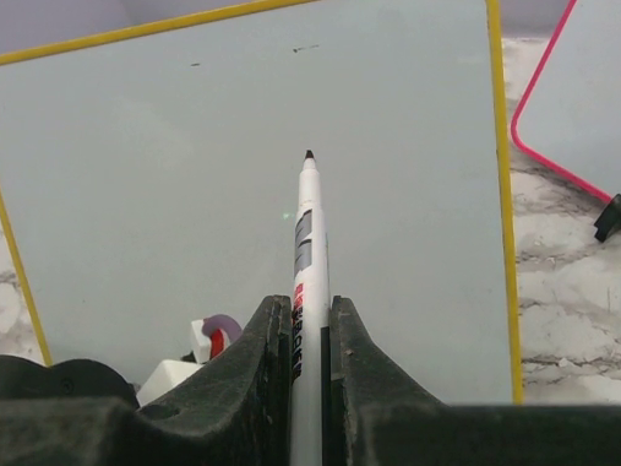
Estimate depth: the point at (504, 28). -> About 0.645 metres.
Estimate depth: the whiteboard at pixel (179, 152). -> About 0.336 metres.
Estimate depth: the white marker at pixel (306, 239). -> About 0.160 metres.
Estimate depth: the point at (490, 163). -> About 0.293 metres.
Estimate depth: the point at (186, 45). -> About 0.319 metres.
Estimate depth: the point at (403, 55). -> About 0.294 metres.
